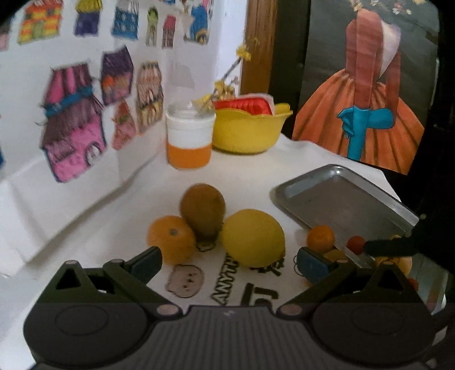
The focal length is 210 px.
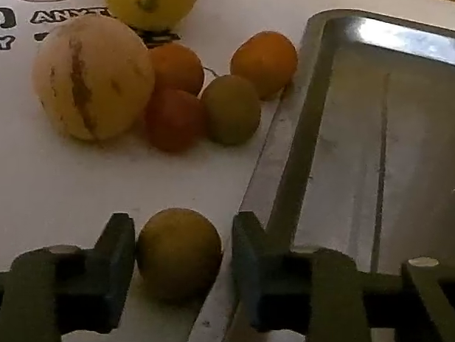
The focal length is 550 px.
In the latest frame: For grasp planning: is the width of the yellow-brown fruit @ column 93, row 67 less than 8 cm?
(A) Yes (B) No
(A) Yes

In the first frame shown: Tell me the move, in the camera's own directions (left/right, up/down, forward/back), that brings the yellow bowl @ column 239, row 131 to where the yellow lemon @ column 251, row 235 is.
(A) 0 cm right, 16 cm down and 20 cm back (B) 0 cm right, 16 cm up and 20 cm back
(A) 0 cm right, 16 cm down and 20 cm back

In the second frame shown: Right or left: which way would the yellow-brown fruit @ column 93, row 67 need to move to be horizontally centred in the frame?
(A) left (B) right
(B) right

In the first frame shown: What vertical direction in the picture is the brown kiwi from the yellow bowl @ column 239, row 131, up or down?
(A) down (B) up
(A) down

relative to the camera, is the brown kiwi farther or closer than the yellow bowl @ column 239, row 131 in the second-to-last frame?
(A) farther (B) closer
(B) closer

